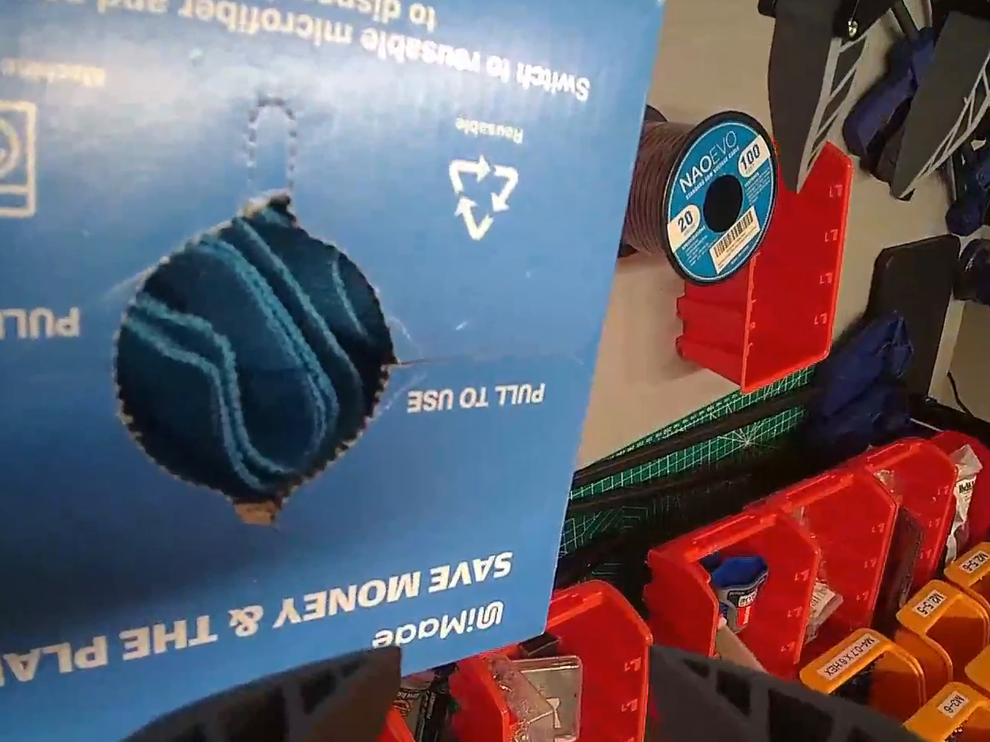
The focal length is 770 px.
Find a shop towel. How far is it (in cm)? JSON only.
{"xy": [254, 372], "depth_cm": 16.1}
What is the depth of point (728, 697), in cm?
10.0
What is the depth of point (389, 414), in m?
0.171
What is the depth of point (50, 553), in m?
0.138
